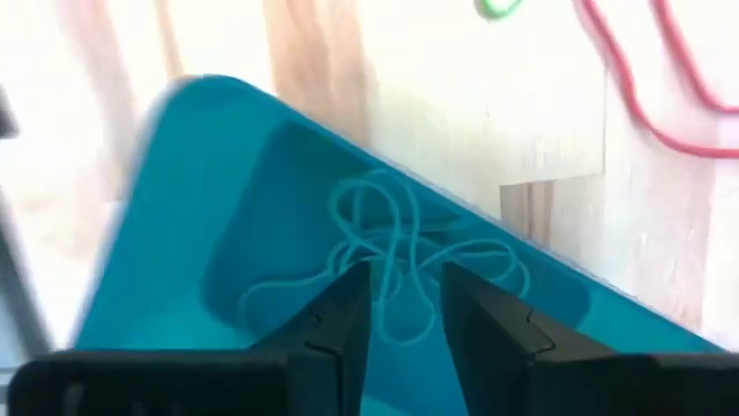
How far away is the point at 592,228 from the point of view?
16.2 cm

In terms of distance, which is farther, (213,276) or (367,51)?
(213,276)

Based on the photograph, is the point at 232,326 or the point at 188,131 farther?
the point at 232,326

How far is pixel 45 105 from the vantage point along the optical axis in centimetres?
16.2

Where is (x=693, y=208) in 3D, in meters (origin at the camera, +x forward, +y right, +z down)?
(0.157, 0.136, -0.001)

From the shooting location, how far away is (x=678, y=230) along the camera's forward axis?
15.9cm

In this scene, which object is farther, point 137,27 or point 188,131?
point 137,27

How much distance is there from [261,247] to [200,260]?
0.03m

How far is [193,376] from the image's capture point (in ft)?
0.12

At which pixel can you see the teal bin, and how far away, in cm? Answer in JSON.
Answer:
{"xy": [208, 220], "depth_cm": 16.1}

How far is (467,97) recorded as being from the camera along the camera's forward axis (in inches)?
5.96

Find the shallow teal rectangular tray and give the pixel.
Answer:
[173, 208]

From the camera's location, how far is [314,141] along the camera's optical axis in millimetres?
155

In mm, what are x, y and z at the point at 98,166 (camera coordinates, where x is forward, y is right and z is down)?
(167, -122, -20)

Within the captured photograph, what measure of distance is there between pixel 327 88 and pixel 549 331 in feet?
0.41

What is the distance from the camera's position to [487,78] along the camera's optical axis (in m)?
0.15

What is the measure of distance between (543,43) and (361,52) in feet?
0.23

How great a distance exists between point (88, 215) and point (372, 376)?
154 mm

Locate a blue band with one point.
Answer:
(393, 249)

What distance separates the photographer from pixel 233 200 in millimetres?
163
